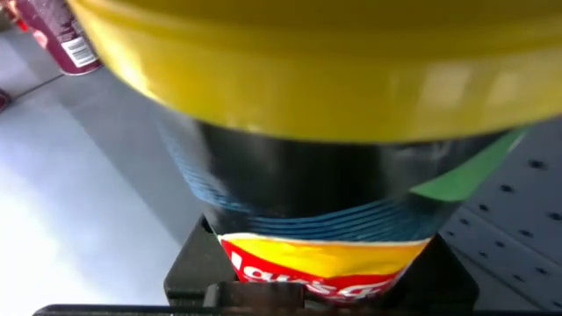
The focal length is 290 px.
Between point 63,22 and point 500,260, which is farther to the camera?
point 63,22

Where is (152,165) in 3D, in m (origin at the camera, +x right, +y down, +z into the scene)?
(-0.132, 0.007, 0.300)

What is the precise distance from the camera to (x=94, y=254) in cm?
24.5

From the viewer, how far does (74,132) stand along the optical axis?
0.333m

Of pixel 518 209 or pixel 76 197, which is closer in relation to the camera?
pixel 518 209

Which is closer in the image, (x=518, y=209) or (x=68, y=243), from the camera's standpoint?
(x=518, y=209)

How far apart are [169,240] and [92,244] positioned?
6.6 centimetres

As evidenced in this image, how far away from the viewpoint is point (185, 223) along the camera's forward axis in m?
0.259

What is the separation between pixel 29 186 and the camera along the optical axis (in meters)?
0.289

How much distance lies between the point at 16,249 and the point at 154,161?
133 millimetres

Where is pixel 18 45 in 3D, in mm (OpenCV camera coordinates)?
(-407, -176, 450)

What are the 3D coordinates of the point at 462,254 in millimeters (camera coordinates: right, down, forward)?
(140, 75, 223)

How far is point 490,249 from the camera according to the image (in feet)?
0.660

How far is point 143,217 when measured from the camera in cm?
26.4

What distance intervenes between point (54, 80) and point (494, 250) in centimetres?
52.1

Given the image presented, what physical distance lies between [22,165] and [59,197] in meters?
0.071

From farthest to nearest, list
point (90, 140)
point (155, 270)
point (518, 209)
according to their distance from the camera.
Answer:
point (90, 140)
point (155, 270)
point (518, 209)

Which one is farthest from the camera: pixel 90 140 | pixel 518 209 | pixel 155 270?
pixel 90 140

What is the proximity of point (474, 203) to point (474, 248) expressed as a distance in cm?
4.5

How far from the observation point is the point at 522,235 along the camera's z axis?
17.7 cm

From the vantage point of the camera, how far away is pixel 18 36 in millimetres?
467

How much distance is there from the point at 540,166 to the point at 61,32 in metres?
0.456

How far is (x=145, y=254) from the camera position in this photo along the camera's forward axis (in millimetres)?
243
